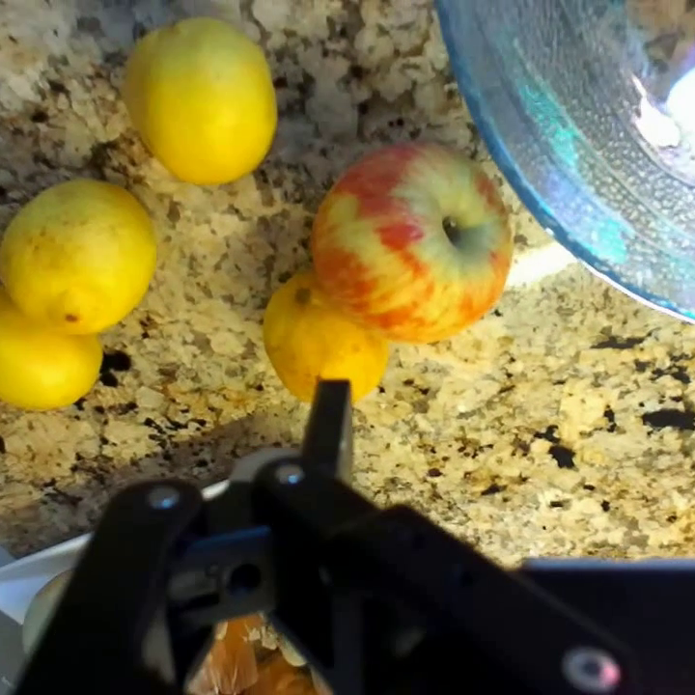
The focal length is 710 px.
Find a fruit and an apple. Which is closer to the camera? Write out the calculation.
Fruit: at (78, 237), depth ≈ 29.0 cm
Apple: at (413, 239), depth ≈ 24.6 cm
Comparison: 24.6 < 29.0
Answer: apple
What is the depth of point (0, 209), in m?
0.342
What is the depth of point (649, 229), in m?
0.253
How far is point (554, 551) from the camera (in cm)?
47.8
